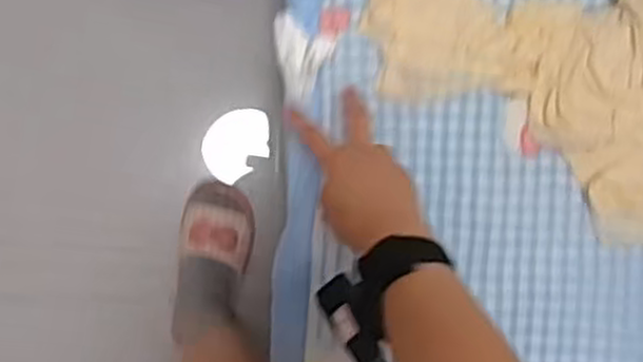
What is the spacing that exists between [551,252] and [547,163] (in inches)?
3.38

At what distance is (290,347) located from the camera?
0.782m

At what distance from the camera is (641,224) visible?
77.6cm

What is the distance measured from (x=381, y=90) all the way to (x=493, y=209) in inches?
6.19

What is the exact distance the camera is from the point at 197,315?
112.8 cm

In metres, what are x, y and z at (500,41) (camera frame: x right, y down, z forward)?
(0.165, -0.129, 0.744)

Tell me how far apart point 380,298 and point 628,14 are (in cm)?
39.5

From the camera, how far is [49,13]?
1.328 meters

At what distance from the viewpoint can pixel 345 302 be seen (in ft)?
1.836

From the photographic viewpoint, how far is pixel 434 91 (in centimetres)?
78.1

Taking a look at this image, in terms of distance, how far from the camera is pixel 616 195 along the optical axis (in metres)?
0.767

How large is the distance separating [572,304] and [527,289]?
0.047 metres

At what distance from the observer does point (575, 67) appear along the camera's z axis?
0.734 metres

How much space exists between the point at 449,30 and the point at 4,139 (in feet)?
2.677

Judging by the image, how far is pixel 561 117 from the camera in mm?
749

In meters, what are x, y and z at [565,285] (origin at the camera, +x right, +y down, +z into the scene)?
(0.234, 0.100, 0.777)

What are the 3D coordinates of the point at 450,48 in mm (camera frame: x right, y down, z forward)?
(119, -123, 740)
